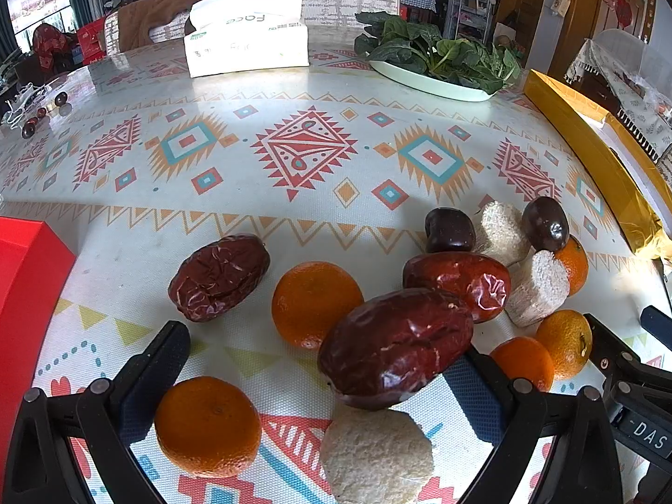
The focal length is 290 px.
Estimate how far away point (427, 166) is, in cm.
17.9
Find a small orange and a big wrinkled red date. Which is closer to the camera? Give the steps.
Small orange: at (208, 425), depth ≈ 6.9 cm
Big wrinkled red date: at (223, 272), depth ≈ 10.6 cm
Comparison: 6.9 < 10.6
Answer: small orange
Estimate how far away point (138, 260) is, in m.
0.134
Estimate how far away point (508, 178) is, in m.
0.177
